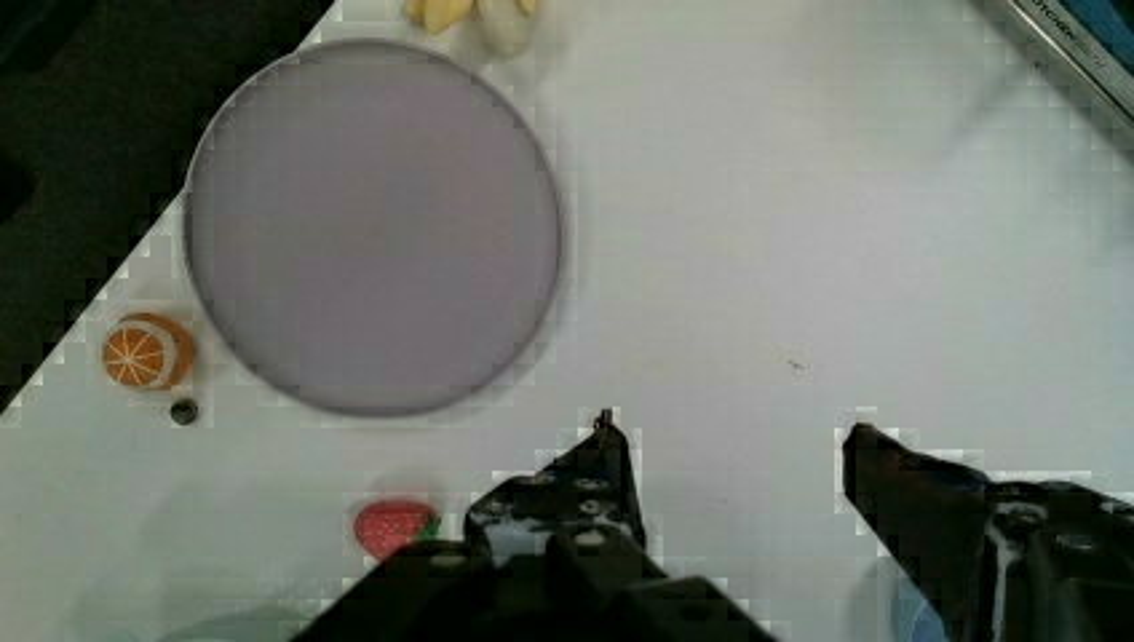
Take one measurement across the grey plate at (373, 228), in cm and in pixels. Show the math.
Physical size ~ 21.7 cm
Edge pixels: (374, 41), (374, 415)
Size in pixels = 415 - 41 = 374 px
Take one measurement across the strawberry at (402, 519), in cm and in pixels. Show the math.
Physical size ~ 4.8 cm
Edge pixels: (358, 538), (434, 506)
Size in pixels = sqrt((434 - 358)**2 + (538 - 506)**2) = 82 px
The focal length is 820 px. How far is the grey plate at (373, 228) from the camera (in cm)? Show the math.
Distance from the camera = focal length * physical size / size in pixels = 820 * 21.7 / 374 = 47.6 cm
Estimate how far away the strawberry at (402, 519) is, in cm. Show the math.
Distance from the camera = focal length * physical size / size in pixels = 820 * 4.8 / 82 = 48.0 cm
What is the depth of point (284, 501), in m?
0.504
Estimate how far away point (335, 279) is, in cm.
48.0
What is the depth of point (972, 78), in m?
0.524
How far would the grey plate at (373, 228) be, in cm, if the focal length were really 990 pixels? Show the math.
Distance from the camera = focal length * physical size / size in pixels = 990 * 21.7 / 374 = 57.4 cm
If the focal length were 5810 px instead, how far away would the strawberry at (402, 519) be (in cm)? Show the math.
Distance from the camera = focal length * physical size / size in pixels = 5810 * 4.8 / 82 = 340.1 cm
